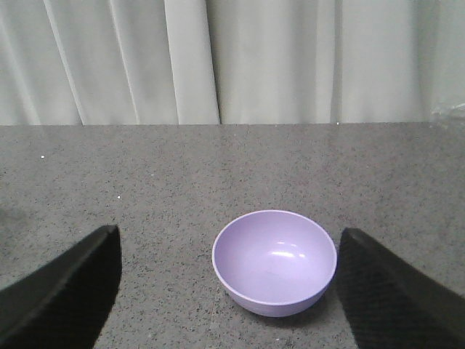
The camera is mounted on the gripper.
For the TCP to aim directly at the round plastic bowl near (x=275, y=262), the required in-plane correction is 0.055 m right and 0.196 m down.
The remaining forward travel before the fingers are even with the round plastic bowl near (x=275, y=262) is 0.259 m.
